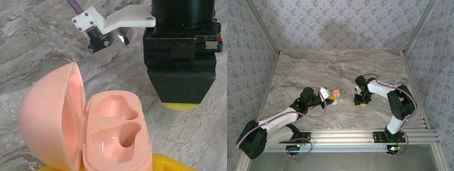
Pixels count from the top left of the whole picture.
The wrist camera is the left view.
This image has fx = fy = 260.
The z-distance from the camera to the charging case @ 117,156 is 7.9 cm.
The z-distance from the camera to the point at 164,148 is 26.9 cm.
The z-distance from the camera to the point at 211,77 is 22.5 cm.
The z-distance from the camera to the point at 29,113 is 7.1 cm.
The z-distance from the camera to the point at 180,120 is 29.1 cm.
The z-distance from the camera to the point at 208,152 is 26.3 cm.
